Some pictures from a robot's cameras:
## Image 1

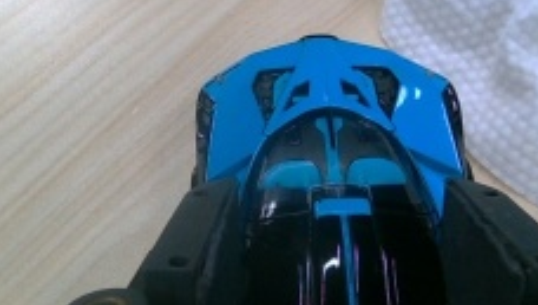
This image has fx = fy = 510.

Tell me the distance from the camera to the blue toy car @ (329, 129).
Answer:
121 millimeters
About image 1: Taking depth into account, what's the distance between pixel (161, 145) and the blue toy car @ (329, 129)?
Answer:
56 millimeters
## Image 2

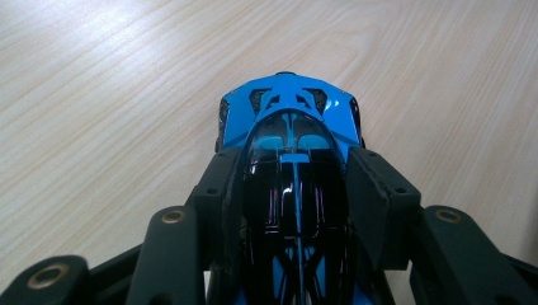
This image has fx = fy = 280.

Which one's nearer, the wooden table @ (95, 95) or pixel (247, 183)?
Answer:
pixel (247, 183)
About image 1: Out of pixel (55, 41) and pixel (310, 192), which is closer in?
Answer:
pixel (310, 192)
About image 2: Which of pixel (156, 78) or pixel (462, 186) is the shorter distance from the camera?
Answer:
pixel (462, 186)
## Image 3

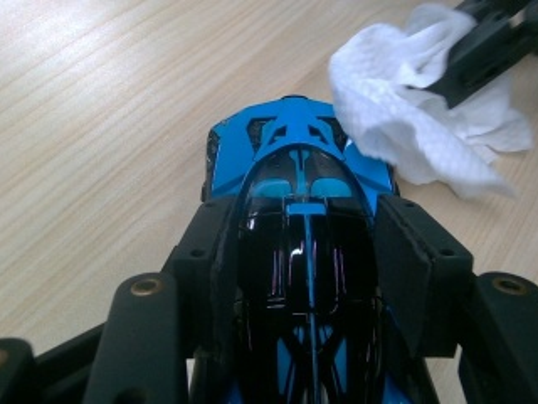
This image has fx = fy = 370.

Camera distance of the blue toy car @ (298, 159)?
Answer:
120 millimeters
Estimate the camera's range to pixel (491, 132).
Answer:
159 millimeters
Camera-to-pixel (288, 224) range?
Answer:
97 millimeters
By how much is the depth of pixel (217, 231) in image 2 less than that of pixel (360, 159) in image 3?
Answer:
60 millimeters
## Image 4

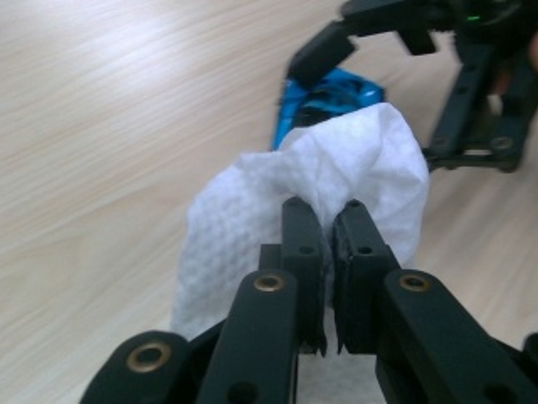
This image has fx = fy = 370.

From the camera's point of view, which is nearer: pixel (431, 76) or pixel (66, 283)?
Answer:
pixel (66, 283)
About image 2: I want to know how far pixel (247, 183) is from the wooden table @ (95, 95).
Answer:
127 millimeters
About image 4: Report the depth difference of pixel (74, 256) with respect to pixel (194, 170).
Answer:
-30 millimeters
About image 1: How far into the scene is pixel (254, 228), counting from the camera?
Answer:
96 millimeters
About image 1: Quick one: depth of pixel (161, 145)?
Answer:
153 millimeters
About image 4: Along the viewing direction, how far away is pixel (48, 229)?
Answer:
197 millimeters
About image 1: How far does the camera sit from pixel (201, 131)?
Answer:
118 millimeters
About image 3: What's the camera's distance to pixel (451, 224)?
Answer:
143 millimeters
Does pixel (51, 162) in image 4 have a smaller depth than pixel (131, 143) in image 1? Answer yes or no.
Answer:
no
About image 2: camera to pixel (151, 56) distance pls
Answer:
178 millimeters
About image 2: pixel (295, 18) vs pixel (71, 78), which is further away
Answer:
pixel (295, 18)
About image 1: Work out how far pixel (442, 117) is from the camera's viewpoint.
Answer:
125 millimeters
